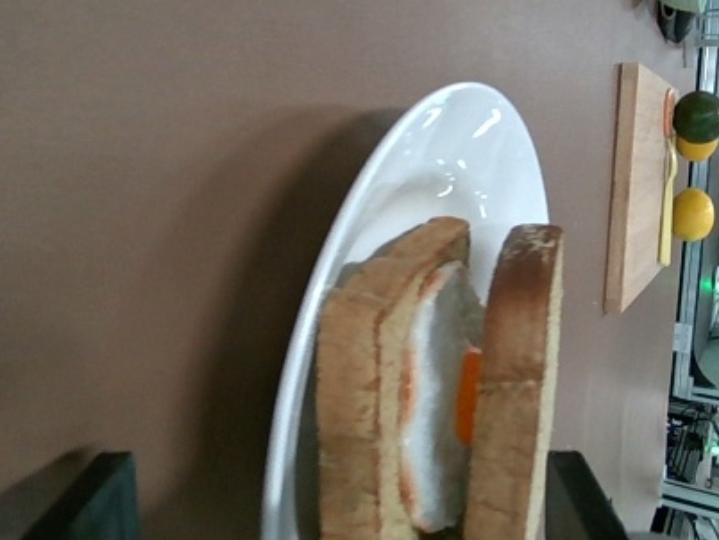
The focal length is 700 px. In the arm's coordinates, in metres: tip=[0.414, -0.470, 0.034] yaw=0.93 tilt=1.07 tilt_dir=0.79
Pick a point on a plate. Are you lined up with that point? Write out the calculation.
Plate: at (458, 156)
Spot straight below the gripper: (213, 425)
Error right in the image ≈ 0.119 m
Error up in the image ≈ 0.058 m
Image right, in the arm's axes = (cos(yaw), sin(yaw)) = (cos(0.93), sin(0.93)) = (0.598, 0.802)
Image up, in the arm's axes = (-sin(yaw), cos(yaw)) = (-0.802, 0.598)
Move = error right × image right + error up × image up = 0.119 × (0.598, 0.802) + 0.058 × (-0.802, 0.598) = (0.025, 0.130) m
Target = tip + move = (0.414, -0.470) + (0.025, 0.130) = (0.439, -0.340) m
Distance to move = √(0.025² + 0.130²) = 0.132 m
Lined up (within 0.02 m)? 0.132 ≥ 0.02, so no
